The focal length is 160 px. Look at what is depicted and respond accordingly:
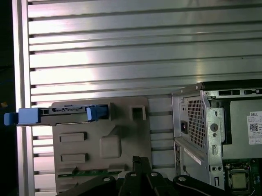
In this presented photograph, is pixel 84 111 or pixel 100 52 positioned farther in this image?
pixel 100 52

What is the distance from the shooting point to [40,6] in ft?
1.243

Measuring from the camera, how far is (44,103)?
373mm

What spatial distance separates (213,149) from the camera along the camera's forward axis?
0.194 m

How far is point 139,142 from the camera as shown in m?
0.362

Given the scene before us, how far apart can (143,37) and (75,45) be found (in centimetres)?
15.9

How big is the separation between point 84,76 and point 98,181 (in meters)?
0.306

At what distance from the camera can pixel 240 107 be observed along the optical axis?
0.208 metres

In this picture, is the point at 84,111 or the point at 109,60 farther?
the point at 109,60

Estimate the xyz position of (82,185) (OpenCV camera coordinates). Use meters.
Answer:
(-0.029, 0.051, 0.096)

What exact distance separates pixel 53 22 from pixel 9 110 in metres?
1.132

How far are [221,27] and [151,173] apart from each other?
0.394m

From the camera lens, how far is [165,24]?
37.5 cm

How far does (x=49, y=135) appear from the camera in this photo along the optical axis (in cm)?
37.0

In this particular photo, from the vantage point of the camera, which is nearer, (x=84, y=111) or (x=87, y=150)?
(x=84, y=111)

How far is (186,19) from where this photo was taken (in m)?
0.374

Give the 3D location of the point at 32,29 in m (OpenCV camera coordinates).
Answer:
(-0.234, -0.167, 0.378)

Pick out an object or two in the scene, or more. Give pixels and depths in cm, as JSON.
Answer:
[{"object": "disk", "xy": [62, 115], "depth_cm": 21.5}]
